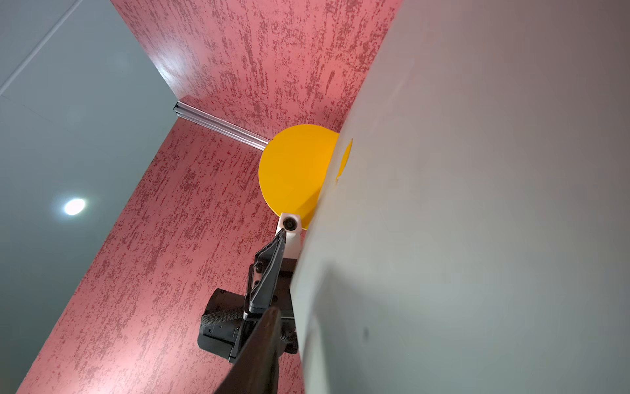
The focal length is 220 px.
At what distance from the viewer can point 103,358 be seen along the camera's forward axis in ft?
1.90

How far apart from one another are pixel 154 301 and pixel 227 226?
271mm

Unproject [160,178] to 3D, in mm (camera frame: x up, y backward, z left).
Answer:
(42, -706, 483)

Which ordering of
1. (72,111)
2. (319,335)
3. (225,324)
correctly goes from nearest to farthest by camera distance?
(319,335) → (225,324) → (72,111)

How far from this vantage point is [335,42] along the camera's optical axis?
34.8 centimetres

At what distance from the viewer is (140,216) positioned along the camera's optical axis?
672 millimetres

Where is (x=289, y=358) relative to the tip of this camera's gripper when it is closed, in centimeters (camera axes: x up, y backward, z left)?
(-39.6, -54.4, 6.2)

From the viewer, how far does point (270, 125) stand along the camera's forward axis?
665 mm

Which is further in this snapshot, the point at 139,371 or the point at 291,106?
the point at 139,371

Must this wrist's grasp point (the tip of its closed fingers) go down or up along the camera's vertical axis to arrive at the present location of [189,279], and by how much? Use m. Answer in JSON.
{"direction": "down", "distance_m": 0.188}

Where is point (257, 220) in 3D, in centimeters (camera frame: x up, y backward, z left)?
(-8.3, -71.9, 17.4)

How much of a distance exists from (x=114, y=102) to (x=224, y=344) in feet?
6.57

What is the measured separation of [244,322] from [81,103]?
2.00 meters

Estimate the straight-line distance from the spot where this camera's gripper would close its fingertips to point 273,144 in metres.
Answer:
0.38

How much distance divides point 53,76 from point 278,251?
2.02 metres

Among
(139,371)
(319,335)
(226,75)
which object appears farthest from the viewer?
(139,371)

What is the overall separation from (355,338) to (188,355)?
0.74 m

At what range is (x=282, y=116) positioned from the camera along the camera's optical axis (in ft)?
1.94

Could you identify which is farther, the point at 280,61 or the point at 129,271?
the point at 129,271

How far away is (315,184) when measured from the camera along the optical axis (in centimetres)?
43.1

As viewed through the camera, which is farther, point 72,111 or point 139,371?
point 72,111

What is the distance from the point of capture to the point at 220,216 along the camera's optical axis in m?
0.70

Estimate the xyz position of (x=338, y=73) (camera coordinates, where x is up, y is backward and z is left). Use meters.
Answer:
(0.203, -0.401, -0.049)

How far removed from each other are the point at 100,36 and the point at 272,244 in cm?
198.1

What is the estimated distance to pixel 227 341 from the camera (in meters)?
0.31

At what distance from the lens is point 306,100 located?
499 millimetres
